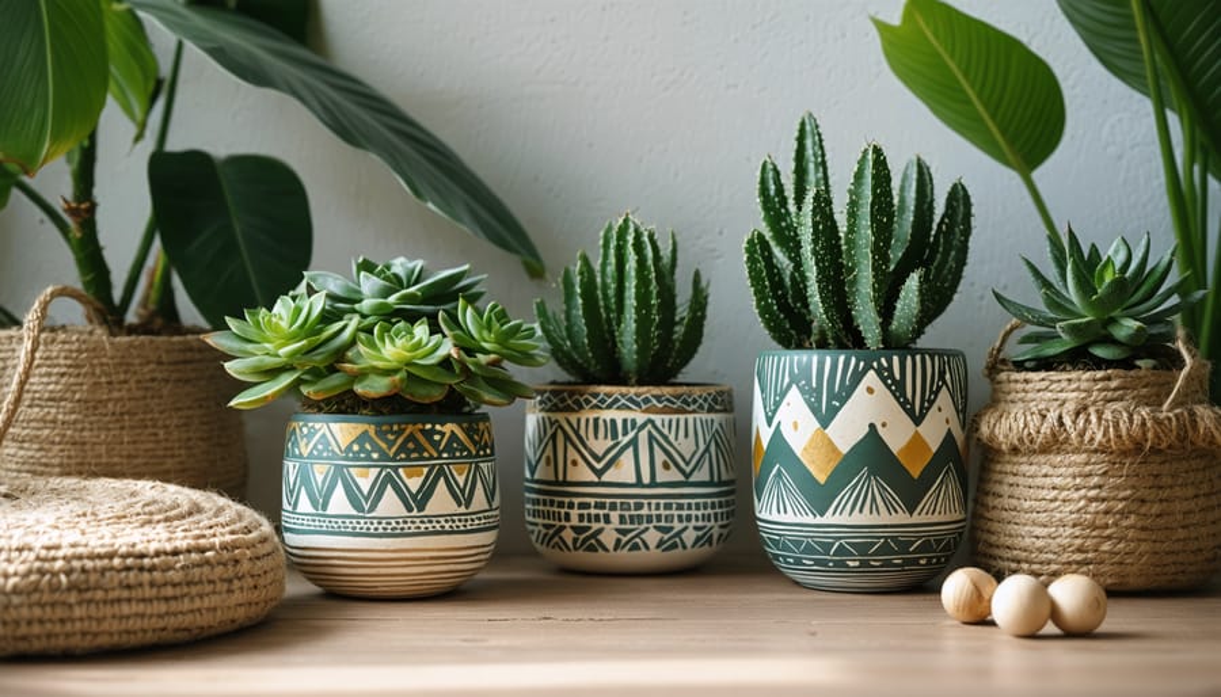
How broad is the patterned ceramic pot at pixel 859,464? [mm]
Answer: 121 mm.
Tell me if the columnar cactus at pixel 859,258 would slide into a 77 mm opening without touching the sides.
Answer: No.
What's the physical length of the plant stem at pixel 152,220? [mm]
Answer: 185 mm.
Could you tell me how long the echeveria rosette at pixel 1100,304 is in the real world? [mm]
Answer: 112 mm.
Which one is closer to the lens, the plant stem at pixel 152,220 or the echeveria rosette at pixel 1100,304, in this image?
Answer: The echeveria rosette.
